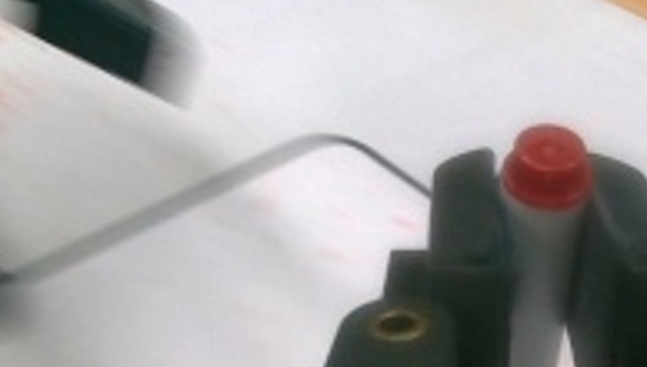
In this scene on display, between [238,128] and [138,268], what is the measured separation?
3.32 inches

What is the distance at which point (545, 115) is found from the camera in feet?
1.049

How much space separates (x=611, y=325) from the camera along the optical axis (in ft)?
0.239

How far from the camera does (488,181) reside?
93 mm

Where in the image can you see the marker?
(531, 328)

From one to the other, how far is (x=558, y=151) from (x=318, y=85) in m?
0.260

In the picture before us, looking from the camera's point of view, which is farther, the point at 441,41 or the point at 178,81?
the point at 441,41

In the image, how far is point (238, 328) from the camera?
0.762 feet

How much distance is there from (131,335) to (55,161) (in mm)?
99

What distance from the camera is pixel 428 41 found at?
37.0cm

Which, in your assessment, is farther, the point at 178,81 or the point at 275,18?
the point at 275,18

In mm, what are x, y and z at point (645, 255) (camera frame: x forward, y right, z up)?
(72, 34, -8)

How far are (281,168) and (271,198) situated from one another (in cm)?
1.8

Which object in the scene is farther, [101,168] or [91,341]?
[101,168]

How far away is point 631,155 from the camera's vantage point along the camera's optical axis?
11.63 inches

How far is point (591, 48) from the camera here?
364 mm

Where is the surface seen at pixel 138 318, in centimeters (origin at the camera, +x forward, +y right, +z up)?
(23.8, -5.5, -4.2)

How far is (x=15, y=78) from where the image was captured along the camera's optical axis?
13.68 inches
